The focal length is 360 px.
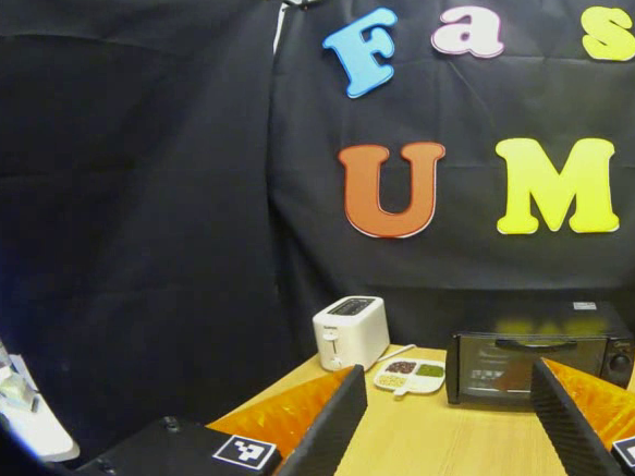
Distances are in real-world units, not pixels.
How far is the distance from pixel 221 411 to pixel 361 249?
741 millimetres

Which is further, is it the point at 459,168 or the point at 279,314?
the point at 279,314

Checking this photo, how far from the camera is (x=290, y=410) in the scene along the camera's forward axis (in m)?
0.114

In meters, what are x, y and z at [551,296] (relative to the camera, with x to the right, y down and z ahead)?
(0.577, 0.183, 0.722)

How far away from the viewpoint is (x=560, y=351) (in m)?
0.426

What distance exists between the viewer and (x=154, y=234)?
85.7 centimetres

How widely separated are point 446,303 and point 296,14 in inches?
48.01

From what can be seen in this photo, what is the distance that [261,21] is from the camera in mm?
973

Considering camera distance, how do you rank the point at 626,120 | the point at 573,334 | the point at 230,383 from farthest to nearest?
the point at 230,383
the point at 626,120
the point at 573,334

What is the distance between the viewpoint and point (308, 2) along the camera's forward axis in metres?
1.040

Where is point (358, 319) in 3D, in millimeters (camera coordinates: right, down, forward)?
(83, 203, 746)

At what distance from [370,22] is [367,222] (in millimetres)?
763

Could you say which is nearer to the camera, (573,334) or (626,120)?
(573,334)

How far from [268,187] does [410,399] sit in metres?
0.775

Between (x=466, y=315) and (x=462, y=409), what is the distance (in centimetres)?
21.5

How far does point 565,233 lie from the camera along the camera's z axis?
2.308 ft

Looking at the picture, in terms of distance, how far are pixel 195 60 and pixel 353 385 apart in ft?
3.439

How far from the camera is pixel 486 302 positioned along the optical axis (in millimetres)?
810

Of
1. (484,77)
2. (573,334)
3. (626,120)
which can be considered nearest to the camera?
(573,334)

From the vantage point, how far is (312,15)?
103.7cm

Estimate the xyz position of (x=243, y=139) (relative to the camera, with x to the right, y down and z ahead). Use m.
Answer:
(-0.241, -0.319, 1.003)

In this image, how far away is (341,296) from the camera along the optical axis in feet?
3.369
